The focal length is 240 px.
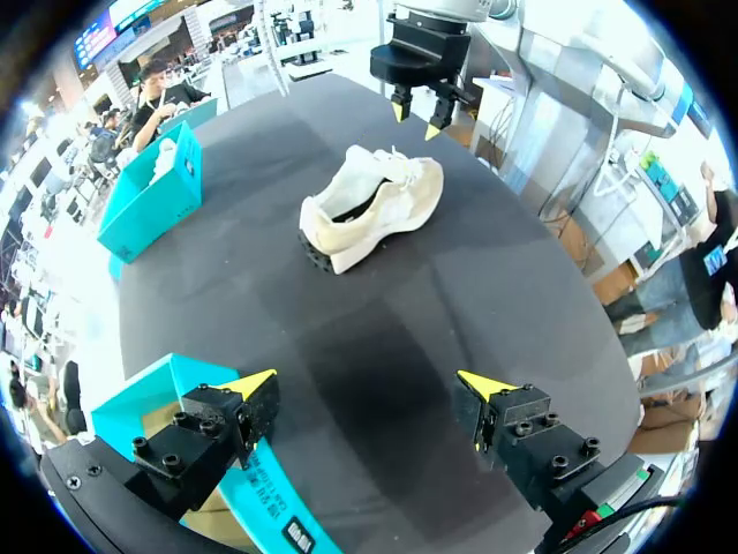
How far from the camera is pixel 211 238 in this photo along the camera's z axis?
43.2 centimetres

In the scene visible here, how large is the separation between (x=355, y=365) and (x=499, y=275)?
27.5 cm

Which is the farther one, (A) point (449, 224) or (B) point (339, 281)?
(A) point (449, 224)

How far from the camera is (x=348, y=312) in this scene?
356 millimetres

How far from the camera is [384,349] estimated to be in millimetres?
331

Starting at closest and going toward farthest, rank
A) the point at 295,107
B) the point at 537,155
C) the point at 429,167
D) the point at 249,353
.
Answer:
1. the point at 249,353
2. the point at 429,167
3. the point at 537,155
4. the point at 295,107

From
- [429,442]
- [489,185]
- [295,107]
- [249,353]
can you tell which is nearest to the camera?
[429,442]

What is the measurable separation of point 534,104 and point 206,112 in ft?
4.88

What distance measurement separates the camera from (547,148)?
1.629 ft

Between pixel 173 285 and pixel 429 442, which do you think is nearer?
pixel 429 442

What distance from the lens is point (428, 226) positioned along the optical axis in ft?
1.35

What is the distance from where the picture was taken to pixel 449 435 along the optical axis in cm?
27.4

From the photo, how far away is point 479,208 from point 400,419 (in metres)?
0.40

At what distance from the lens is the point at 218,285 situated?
38.5cm

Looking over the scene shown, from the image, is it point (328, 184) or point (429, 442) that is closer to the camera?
point (429, 442)

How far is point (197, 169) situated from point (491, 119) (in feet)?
4.38

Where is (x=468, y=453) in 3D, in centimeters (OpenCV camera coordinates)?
(14.3, 23.9, 26.0)

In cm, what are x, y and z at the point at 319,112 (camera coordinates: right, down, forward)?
(-14.7, -53.4, 62.1)

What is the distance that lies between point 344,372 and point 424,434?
0.14m

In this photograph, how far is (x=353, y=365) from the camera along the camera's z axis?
32.4 cm

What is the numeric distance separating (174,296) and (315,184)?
37.6 cm

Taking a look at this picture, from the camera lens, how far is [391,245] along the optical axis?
0.40m

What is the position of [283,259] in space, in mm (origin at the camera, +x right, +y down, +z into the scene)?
(-143, -40, 399)
